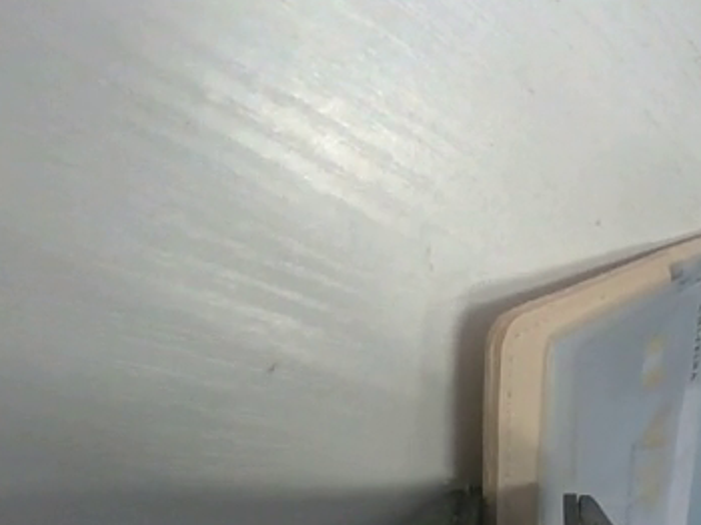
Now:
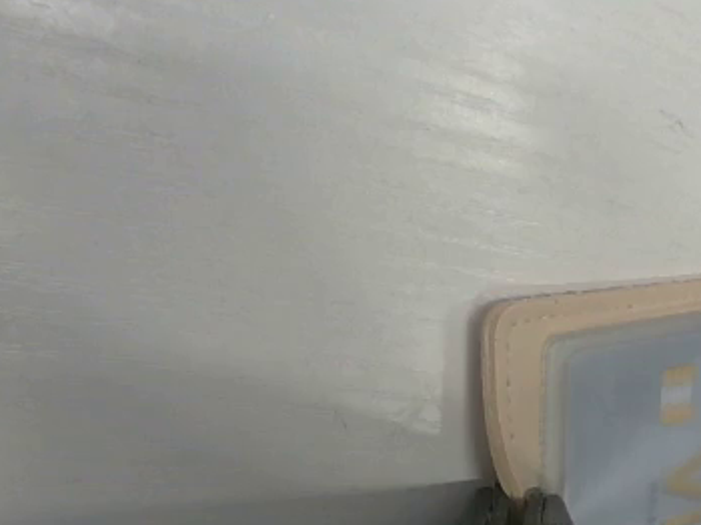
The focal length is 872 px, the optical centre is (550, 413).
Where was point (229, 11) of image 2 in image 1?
out of view
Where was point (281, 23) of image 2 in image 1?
out of view
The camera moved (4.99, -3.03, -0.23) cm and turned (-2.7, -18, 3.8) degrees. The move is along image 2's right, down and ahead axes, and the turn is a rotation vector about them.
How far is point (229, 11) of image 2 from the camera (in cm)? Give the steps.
Same point in image 1: out of view, so can't triangulate
Depth by eye ≈ 10.3 cm
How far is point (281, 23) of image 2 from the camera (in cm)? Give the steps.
Same point in image 1: out of view, so can't triangulate
Depth by eye ≈ 10.7 cm
